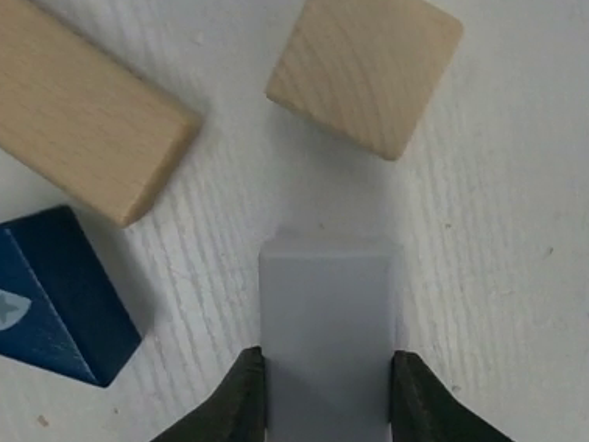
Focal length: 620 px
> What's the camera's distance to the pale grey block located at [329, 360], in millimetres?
135 millimetres
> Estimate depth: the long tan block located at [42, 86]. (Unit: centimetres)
14.0 centimetres
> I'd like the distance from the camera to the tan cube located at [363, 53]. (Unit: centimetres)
12.2 centimetres
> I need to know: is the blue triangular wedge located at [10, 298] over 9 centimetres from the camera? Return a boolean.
true
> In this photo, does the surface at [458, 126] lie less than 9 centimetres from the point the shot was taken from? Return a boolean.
false
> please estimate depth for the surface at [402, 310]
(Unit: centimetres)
15.7 centimetres
